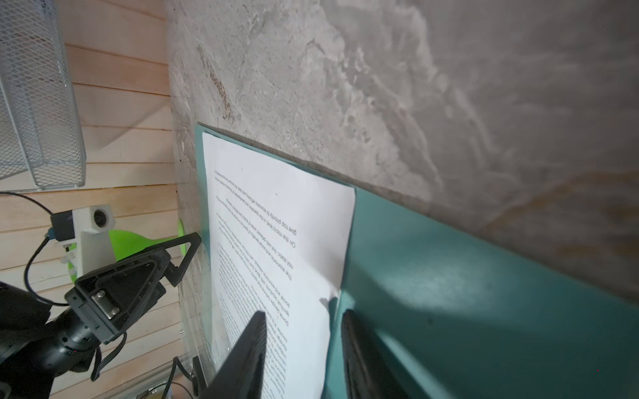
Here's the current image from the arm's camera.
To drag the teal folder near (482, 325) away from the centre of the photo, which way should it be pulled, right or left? right
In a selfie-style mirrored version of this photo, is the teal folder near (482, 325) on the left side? yes
